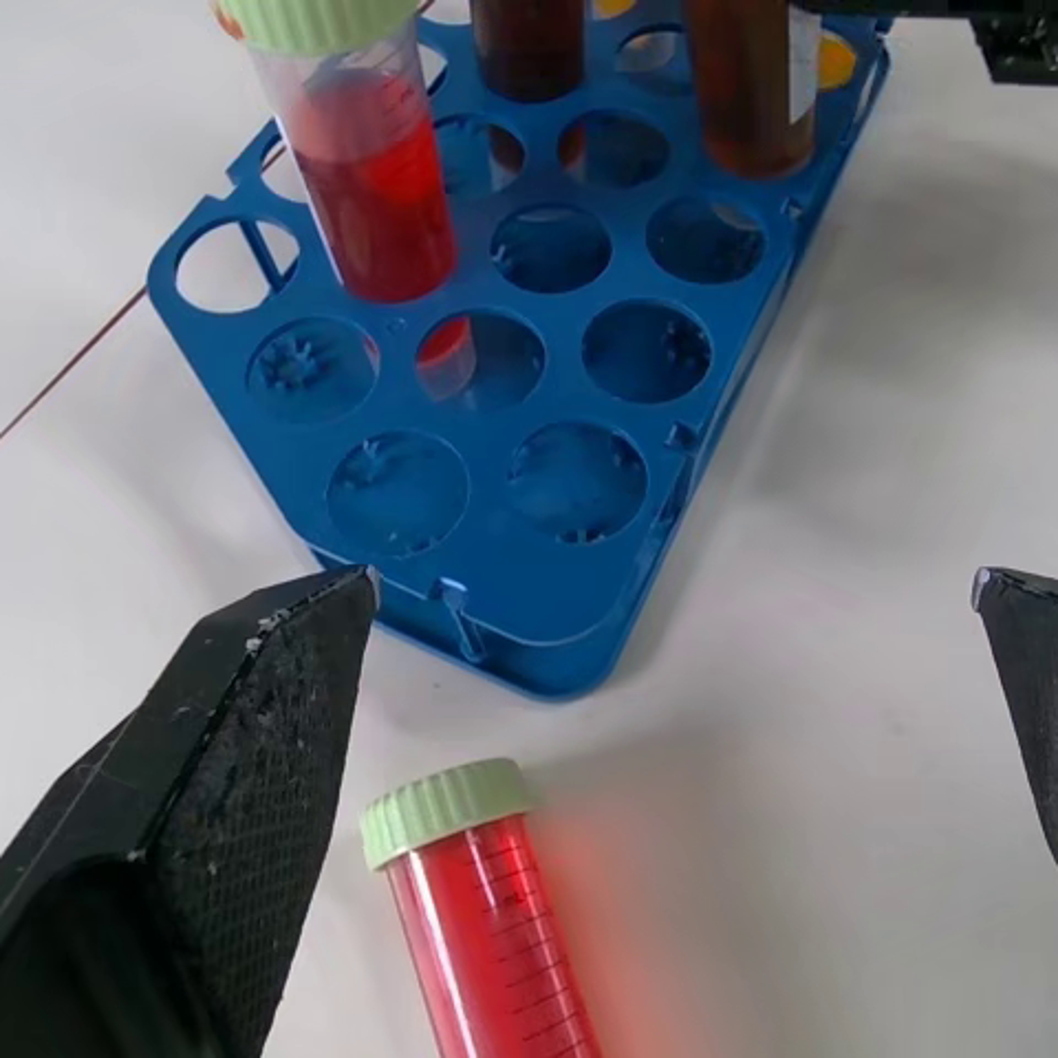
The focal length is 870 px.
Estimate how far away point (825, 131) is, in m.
0.210
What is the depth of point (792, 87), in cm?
18.5
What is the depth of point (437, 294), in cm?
18.8
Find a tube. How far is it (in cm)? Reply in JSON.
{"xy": [481, 915], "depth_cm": 15.5}
